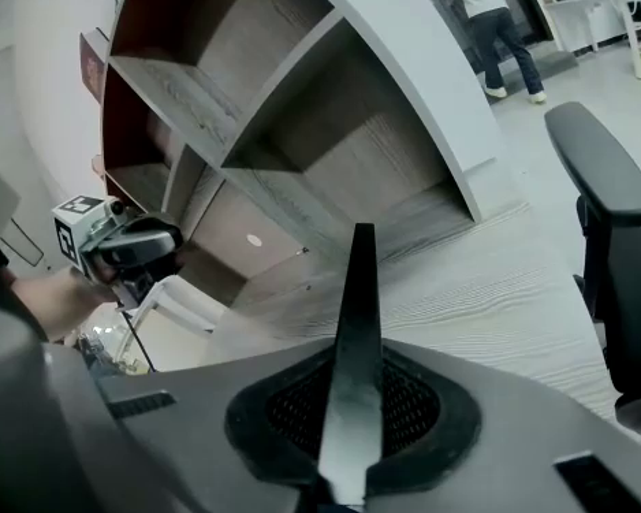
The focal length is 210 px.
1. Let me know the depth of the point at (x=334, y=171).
Around 37.9 centimetres.
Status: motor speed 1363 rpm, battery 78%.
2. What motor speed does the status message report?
The reported motor speed is 1363 rpm.
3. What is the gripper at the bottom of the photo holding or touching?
It doesn't appear to be holding anything.
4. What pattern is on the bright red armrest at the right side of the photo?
The armrest is black, not red.
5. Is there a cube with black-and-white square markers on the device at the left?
Yes, there is.
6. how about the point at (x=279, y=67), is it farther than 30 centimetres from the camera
No.
